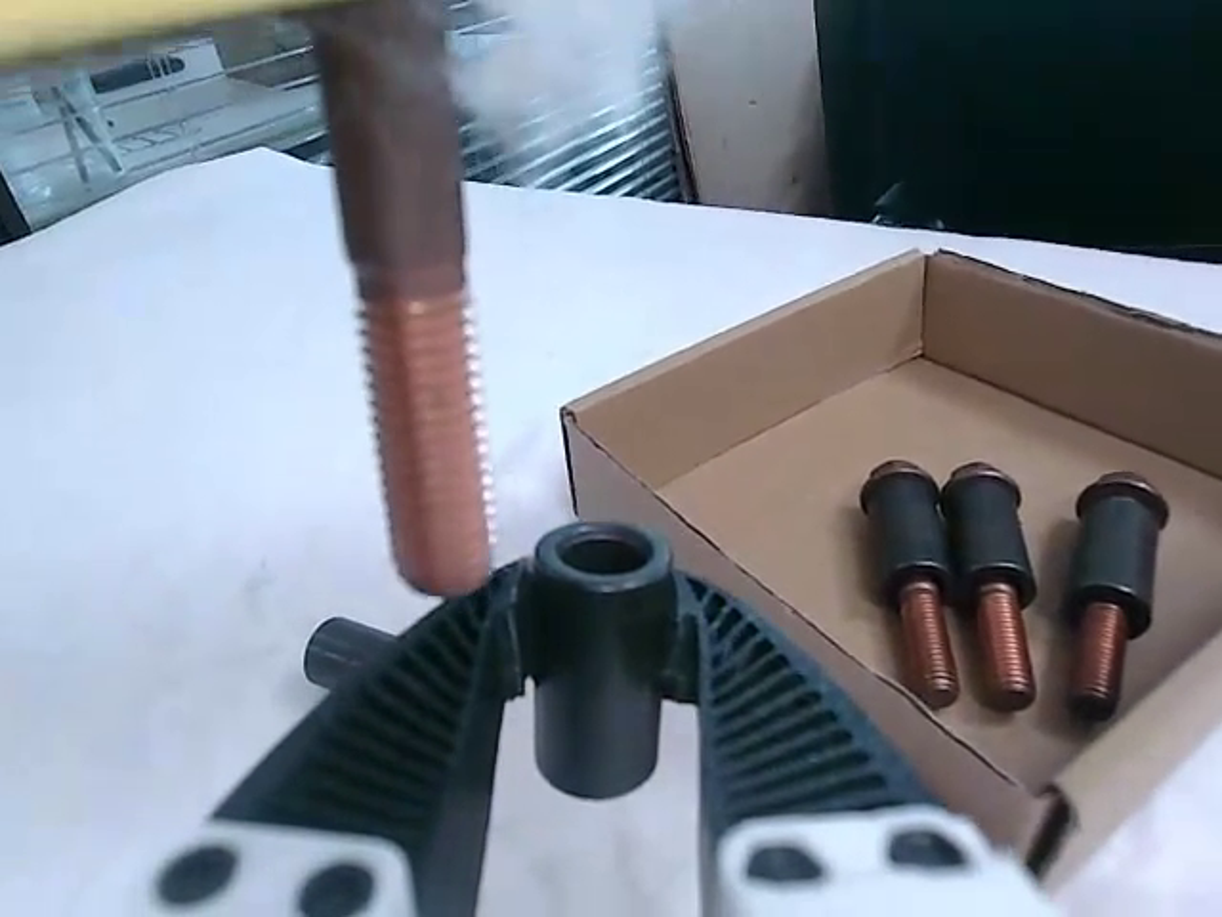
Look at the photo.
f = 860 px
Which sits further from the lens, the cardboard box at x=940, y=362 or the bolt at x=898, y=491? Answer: the cardboard box
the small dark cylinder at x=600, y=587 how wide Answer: 18 mm
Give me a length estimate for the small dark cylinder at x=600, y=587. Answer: 39 mm
